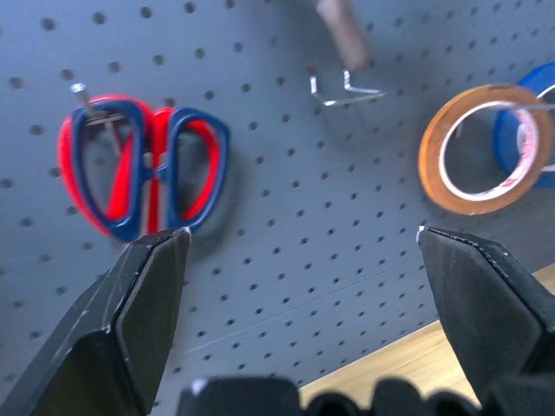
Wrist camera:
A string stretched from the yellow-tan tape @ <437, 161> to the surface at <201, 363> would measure 10.0 inches.
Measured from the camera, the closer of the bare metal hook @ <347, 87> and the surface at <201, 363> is the bare metal hook @ <347, 87>.
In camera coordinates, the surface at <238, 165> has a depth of 9.2 inches.
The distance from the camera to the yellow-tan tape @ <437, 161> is 10.9 inches.
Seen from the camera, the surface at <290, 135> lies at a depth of 9.4 inches.
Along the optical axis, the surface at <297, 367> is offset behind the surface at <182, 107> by 5.1 inches.
